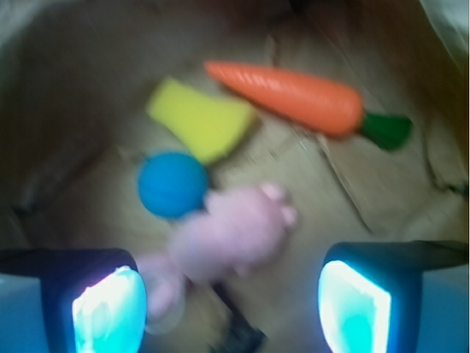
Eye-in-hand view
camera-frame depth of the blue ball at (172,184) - 13.1 cm
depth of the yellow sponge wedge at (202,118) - 14.2 cm
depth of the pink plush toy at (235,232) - 12.5 cm
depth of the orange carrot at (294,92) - 13.7 cm
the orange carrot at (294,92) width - 2.9 cm
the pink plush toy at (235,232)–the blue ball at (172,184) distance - 4.2 cm
